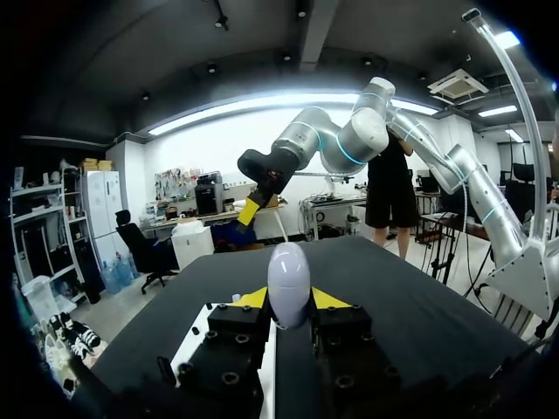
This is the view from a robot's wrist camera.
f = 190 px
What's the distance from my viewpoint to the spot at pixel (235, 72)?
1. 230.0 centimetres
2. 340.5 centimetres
1. 230.0 centimetres
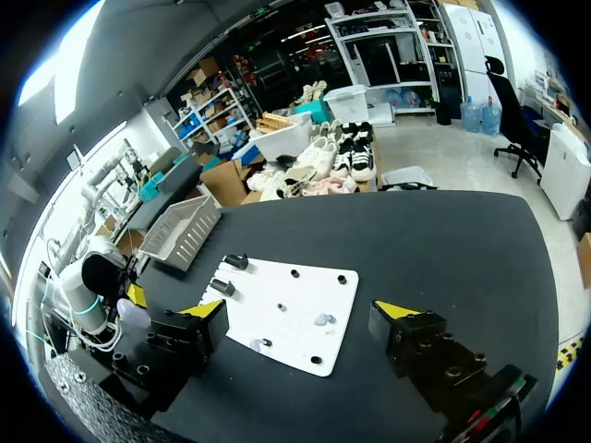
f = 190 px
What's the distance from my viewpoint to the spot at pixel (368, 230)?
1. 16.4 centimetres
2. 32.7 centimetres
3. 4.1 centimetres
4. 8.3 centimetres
2. 32.7 centimetres
